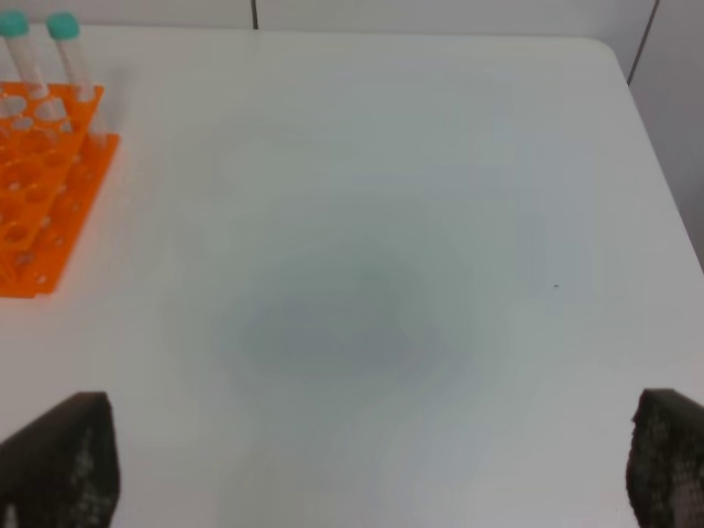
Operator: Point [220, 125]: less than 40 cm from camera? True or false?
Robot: False
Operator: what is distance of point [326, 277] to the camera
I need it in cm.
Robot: I'd say 45.8 cm.
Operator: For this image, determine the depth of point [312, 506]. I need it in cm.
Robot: 34.8 cm.
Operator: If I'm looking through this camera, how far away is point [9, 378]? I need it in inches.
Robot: That's 15.7 in.
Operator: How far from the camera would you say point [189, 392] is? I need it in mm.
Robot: The depth is 395 mm.
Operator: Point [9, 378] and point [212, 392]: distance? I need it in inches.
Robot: Best guess: 4.7 in.
